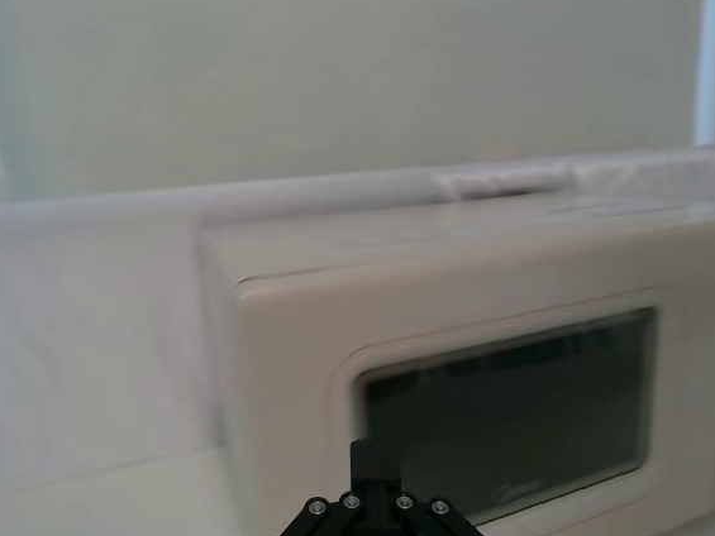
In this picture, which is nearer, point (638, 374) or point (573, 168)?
point (638, 374)

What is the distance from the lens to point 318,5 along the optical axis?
63.7 centimetres

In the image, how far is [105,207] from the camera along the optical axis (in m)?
0.48

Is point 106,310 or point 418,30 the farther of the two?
point 418,30

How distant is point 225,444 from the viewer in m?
0.56

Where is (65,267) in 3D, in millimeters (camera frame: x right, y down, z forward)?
(-287, -1, 481)

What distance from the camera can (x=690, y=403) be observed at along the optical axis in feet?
1.22

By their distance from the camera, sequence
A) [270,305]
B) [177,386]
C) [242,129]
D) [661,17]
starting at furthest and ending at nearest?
[661,17] → [242,129] → [177,386] → [270,305]

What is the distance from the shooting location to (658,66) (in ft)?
2.88

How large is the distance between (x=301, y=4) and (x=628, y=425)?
582 mm

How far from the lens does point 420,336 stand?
27.0cm

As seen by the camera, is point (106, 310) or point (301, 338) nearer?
point (301, 338)

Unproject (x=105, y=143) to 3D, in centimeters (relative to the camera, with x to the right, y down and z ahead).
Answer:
(-29.1, -14.4, 57.0)

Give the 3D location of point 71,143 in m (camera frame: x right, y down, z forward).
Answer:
(-0.324, -0.141, 0.558)

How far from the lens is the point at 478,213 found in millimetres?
459

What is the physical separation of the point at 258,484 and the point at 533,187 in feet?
1.72

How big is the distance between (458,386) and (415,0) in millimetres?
583

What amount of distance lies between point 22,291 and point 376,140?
1.510 ft

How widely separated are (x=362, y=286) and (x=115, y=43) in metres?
0.49

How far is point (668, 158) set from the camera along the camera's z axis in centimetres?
72.3

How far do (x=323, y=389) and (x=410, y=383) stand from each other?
54 mm

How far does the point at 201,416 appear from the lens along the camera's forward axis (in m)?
0.56

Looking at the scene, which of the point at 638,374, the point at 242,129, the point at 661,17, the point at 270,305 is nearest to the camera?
the point at 270,305
